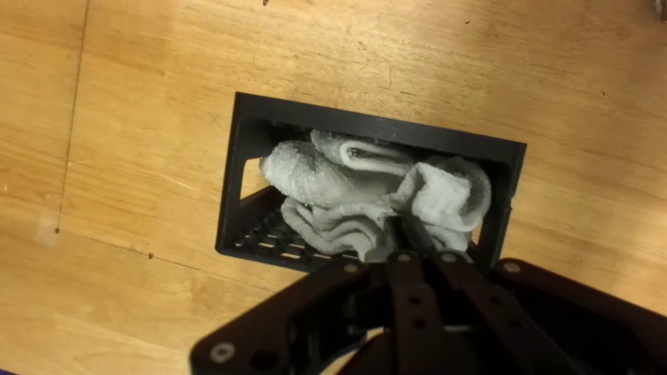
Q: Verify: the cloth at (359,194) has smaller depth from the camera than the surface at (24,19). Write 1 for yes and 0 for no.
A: 1
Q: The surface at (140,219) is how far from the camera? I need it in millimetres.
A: 328 mm.
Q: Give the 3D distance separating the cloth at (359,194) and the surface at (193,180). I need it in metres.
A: 0.177 m.
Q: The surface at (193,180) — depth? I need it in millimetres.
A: 320 mm.
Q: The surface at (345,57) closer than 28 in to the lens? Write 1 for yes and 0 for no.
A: 1
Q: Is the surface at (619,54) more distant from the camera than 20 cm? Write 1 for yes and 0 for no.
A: 1
